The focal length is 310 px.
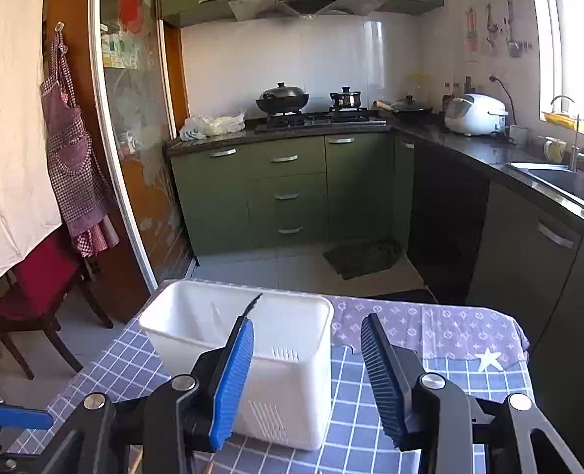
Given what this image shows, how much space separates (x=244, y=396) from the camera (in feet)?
0.68

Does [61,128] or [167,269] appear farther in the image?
[167,269]

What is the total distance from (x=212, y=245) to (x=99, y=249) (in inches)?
30.78

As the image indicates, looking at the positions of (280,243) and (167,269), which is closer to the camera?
(167,269)

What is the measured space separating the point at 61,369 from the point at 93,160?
1094 mm

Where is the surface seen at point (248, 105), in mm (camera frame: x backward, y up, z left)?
(-1974, 915, 304)

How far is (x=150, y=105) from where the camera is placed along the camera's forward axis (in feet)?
4.57

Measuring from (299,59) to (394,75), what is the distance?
0.69 m

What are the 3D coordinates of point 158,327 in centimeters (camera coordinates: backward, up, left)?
(-22.1, -7.1, 10.8)

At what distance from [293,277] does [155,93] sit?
1.33 metres

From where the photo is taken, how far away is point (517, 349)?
0.984 feet

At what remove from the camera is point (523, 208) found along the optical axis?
0.65 m

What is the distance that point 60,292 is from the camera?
1.09 m

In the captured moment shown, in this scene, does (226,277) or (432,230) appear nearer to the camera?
(432,230)

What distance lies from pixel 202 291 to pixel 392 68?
222.7 centimetres

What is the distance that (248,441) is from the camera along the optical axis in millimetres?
259

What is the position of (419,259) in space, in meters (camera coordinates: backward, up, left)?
(-1.484, -0.113, -0.661)

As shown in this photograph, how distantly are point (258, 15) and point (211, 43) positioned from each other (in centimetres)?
38.0

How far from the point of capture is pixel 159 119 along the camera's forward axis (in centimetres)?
151.9

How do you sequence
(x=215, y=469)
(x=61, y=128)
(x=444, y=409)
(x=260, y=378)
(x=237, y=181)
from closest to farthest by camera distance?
1. (x=444, y=409)
2. (x=260, y=378)
3. (x=215, y=469)
4. (x=61, y=128)
5. (x=237, y=181)

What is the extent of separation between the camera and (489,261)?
2.814ft

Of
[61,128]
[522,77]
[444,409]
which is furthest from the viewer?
[522,77]

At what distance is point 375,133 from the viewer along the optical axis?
5.207 feet
